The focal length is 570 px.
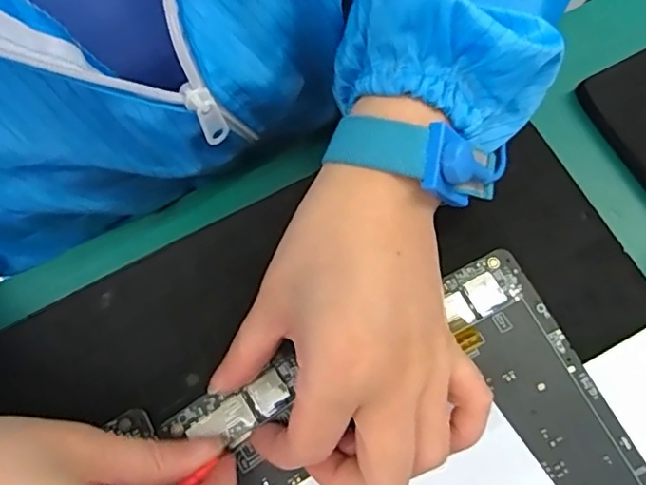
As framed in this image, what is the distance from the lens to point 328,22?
24.2cm

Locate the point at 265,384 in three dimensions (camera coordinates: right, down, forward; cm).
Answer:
(-2.5, 6.2, 25.6)

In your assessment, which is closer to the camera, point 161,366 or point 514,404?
point 514,404

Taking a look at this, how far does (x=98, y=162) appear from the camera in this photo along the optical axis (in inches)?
9.08

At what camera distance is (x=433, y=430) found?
0.21 m

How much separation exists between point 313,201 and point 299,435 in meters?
0.09

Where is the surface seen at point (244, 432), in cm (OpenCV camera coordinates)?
(-3.3, 8.1, 25.0)

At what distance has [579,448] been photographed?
0.24m

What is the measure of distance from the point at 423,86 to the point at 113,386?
7.54 inches

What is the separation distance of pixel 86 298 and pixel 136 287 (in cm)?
2.2

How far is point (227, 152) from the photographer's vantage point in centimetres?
27.1

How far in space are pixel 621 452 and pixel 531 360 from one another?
0.167 feet

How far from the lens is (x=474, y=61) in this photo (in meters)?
0.21

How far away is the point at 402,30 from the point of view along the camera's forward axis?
0.21 meters

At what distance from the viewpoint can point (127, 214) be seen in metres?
0.29

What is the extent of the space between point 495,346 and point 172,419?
147mm

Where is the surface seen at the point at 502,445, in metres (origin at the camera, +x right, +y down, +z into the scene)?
(0.096, 0.107, 0.306)

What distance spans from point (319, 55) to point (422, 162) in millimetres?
85

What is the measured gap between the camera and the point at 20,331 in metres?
0.26
